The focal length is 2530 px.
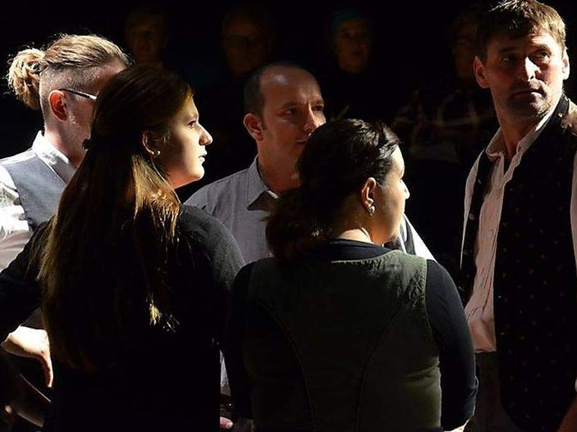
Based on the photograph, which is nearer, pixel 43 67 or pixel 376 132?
pixel 376 132

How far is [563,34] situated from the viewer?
231 inches

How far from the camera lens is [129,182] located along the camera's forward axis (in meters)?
4.55

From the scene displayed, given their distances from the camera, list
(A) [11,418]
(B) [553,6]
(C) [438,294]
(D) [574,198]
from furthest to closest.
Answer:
1. (B) [553,6]
2. (D) [574,198]
3. (C) [438,294]
4. (A) [11,418]

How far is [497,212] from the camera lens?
580 centimetres

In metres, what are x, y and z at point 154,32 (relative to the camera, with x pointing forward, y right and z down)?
(9.95, -0.53, -0.72)

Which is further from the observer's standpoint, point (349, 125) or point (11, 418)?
point (349, 125)

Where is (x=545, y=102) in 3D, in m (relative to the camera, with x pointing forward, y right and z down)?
(5.67, 0.58, -0.26)

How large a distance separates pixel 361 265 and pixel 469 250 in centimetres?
170

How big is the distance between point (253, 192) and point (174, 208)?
1.87 meters

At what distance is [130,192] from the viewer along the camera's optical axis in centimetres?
452

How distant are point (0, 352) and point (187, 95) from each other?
211cm

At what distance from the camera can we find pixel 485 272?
5.81 meters

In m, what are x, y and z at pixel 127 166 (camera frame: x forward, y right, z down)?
(4.58, -0.29, -0.09)

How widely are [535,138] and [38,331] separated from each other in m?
1.18

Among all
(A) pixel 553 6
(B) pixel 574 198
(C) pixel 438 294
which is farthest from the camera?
(A) pixel 553 6

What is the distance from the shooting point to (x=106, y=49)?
19.7 ft

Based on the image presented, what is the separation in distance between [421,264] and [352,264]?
12cm

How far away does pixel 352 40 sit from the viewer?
31.4 feet

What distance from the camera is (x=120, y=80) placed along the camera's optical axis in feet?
15.4

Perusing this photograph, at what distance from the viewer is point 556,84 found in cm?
571

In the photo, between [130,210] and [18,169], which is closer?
[130,210]

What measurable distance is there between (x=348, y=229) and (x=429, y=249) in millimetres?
4650
